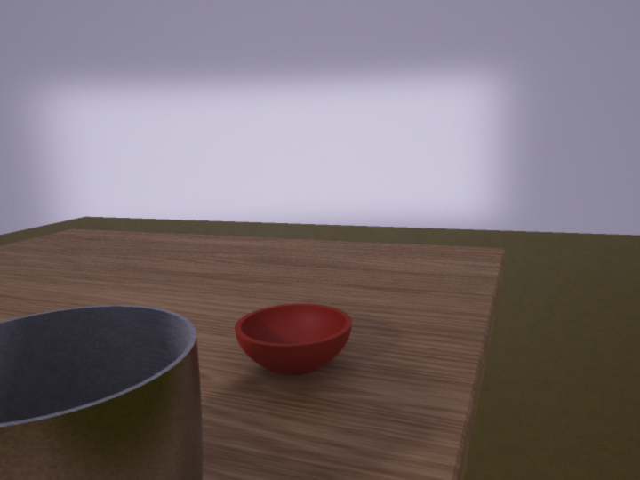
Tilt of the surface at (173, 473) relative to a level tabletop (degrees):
87
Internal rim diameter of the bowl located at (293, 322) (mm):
80
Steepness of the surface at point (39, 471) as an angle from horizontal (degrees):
89
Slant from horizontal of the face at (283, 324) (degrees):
61
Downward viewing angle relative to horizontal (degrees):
12
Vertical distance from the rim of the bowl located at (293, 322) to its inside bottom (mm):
28
